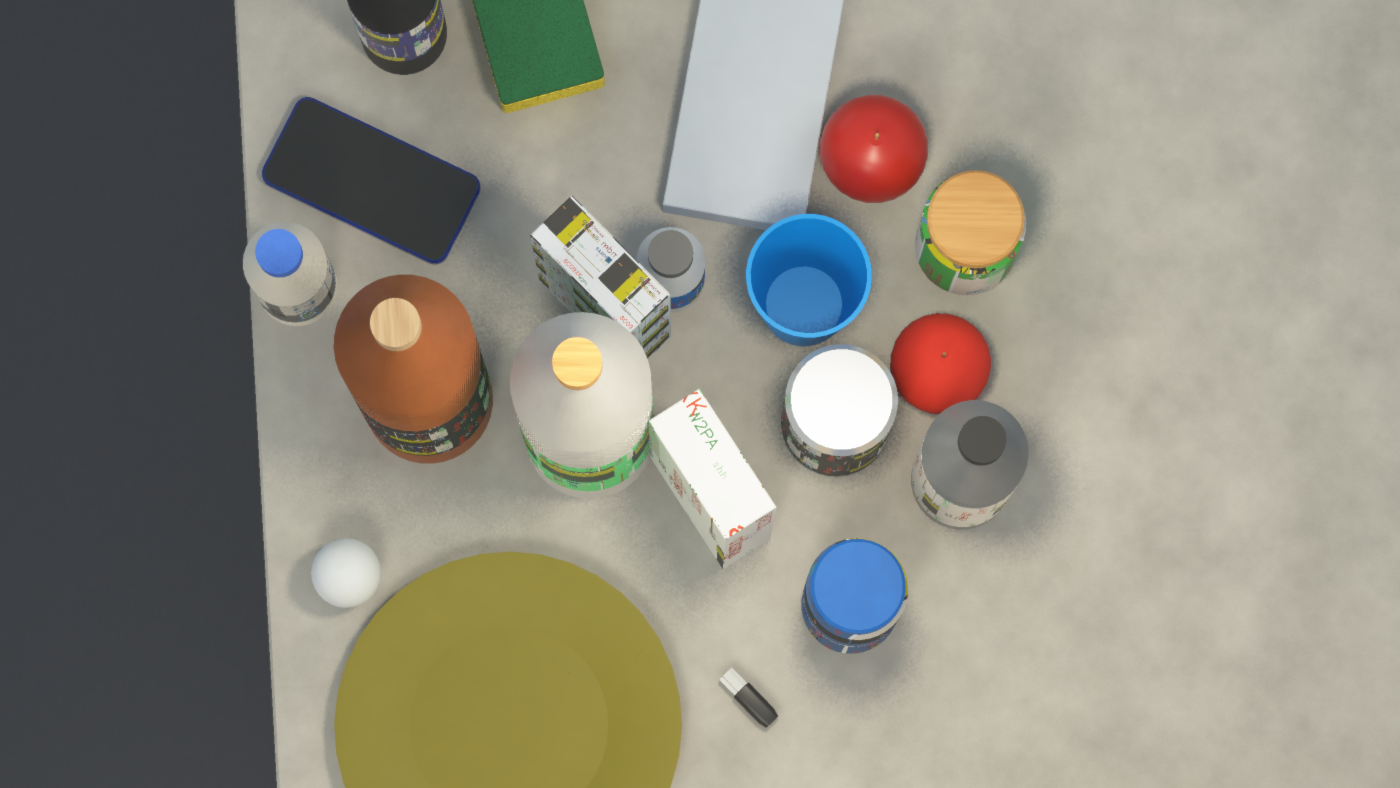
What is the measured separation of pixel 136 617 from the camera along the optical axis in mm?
3473

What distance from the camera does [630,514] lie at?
264.2 centimetres

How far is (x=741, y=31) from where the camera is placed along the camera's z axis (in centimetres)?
266.5

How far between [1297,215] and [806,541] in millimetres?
406

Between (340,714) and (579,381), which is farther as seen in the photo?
(340,714)

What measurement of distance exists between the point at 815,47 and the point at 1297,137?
0.339 meters

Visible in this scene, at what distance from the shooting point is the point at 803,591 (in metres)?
2.598

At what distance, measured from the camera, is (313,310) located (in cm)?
262.5

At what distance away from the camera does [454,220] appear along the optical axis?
2664 millimetres

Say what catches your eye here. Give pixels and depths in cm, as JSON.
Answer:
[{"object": "jar", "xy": [854, 595], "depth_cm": 250.3}, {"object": "can", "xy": [838, 410], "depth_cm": 254.2}]

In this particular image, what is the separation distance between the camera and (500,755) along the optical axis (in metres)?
2.613

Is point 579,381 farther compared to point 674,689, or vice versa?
point 674,689

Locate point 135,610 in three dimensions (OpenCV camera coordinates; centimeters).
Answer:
(-50.4, 19.3, 347.4)

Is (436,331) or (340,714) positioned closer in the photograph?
(436,331)

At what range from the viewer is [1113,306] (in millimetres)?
2665

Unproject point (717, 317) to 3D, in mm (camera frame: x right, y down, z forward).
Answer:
(12, -52, 2663)

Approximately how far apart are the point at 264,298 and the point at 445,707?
0.987ft

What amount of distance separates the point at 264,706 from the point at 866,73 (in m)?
1.048
